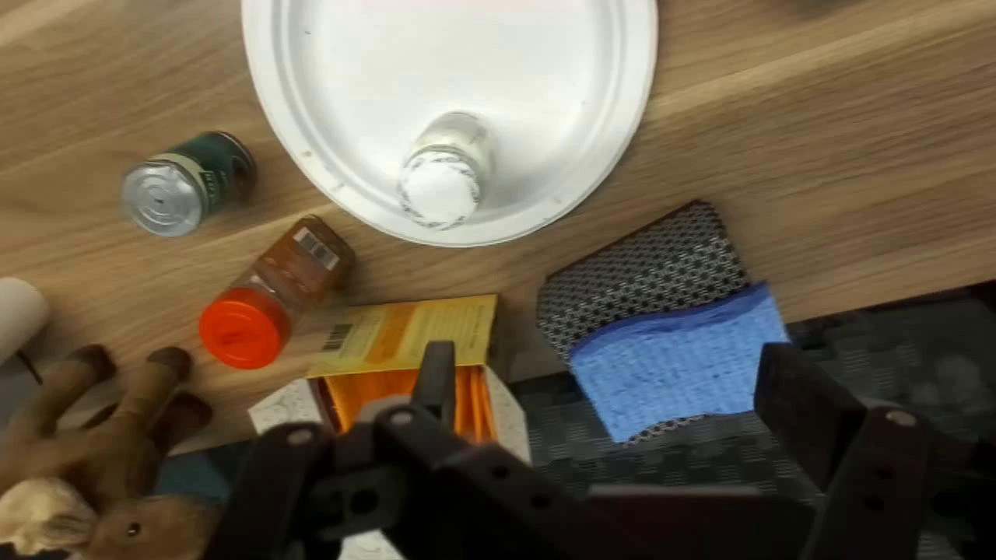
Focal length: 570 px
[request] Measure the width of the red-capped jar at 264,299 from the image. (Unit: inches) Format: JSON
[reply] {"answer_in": 1.5}
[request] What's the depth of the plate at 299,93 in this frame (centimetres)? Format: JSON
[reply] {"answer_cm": 32.4}
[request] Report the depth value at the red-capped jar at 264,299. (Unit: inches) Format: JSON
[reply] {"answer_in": 11.7}
